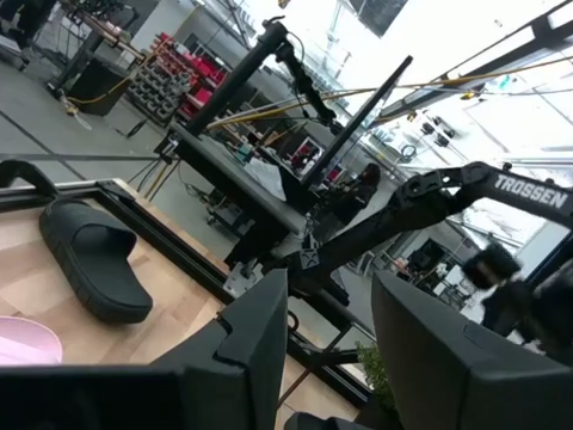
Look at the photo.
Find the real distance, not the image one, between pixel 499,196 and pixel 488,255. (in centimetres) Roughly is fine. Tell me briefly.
Best guess: 16 cm.
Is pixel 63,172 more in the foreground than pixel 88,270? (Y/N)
N
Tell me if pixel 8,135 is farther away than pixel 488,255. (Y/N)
Y
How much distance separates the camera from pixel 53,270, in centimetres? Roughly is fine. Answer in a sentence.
The depth is 46 cm.
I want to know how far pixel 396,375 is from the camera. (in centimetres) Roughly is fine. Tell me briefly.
8 cm.
